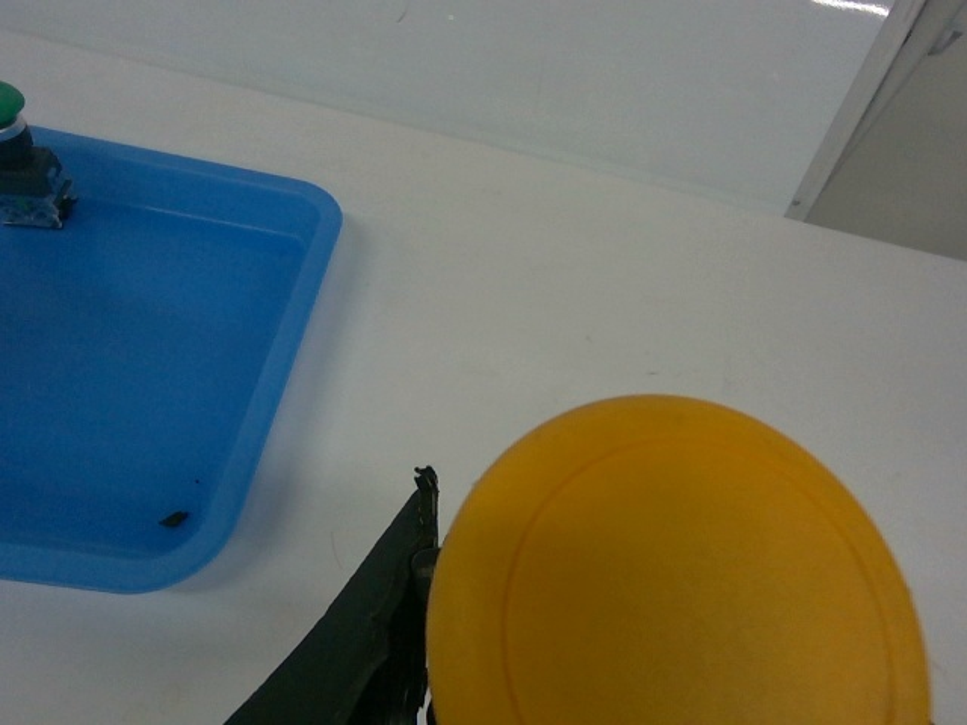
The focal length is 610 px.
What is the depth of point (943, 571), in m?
0.339
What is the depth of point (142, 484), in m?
0.282
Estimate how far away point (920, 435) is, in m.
0.395
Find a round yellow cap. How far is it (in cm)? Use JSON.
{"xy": [671, 573], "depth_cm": 6.6}
